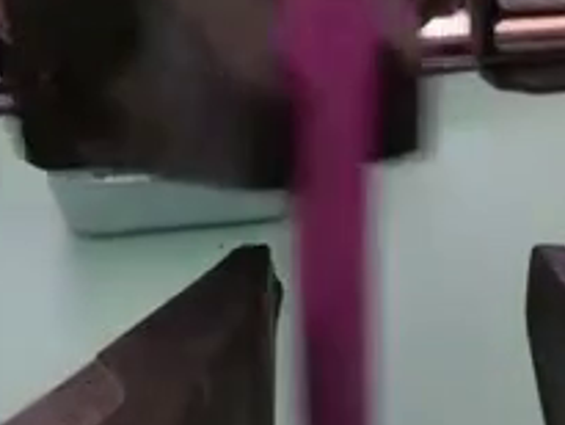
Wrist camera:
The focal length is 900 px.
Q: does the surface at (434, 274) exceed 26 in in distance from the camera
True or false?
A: false
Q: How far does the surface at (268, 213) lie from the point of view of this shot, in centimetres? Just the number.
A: 50.2
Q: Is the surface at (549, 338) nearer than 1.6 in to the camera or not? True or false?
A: false
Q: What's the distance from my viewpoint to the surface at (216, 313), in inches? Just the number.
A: 3.4
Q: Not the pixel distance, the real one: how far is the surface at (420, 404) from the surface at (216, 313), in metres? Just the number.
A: 0.287
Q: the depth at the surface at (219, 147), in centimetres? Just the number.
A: 9.8
